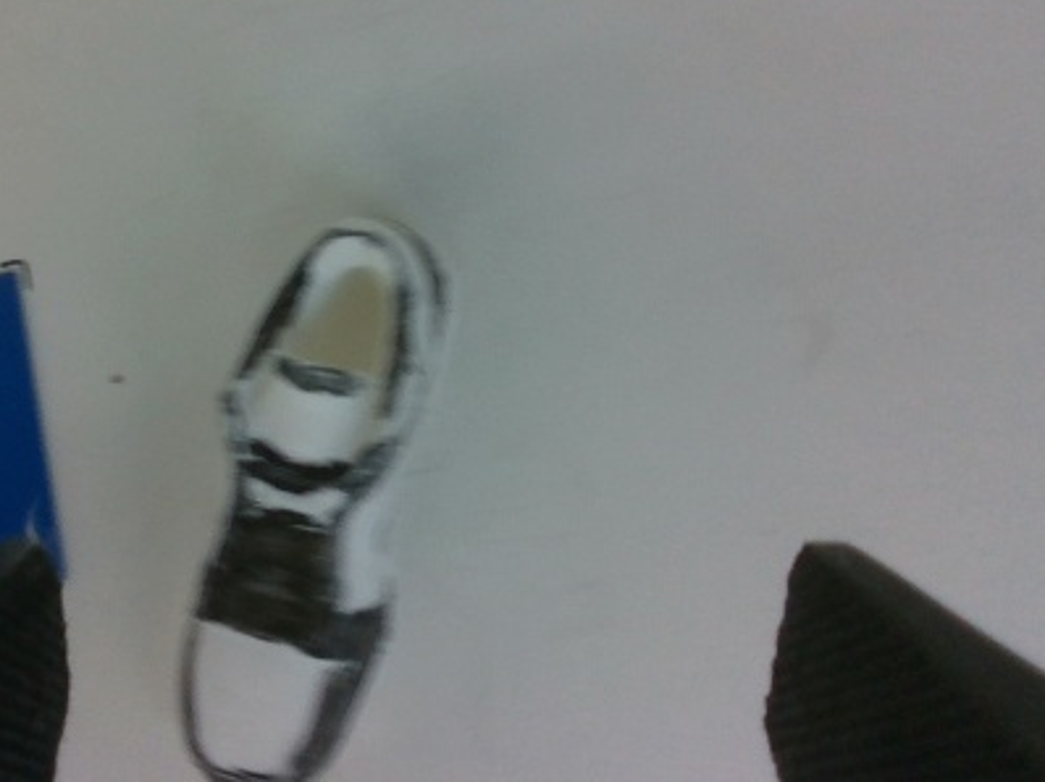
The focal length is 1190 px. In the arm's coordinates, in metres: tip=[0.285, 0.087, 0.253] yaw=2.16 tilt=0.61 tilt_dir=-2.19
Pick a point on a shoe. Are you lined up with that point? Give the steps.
Shoe: at (313, 481)
Spot straight below the gripper: (569, 583)
Error right in the picture ~ -0.060 m
Error up in the picture ~ 0.026 m
Picture right, in the arm's axes = (cos(yaw), sin(yaw)) = (cos(2.16), sin(2.16)) = (-0.556, 0.831)
Picture up, in the arm's axes = (-sin(yaw), cos(yaw)) = (-0.831, -0.556)
Move = error right * picture right + error up * picture up = -0.060 * (-0.556, 0.831) + 0.026 * (-0.831, -0.556) = (0.012, -0.064) m
New position = tip + move = (0.285, 0.087) + (0.012, -0.064) = (0.297, 0.023) m
Distance to move = sqrt(0.012**2 + (-0.064)**2) = 0.065 m
Lined up (within 0.02 m)? 0.065 >= 0.02, so no
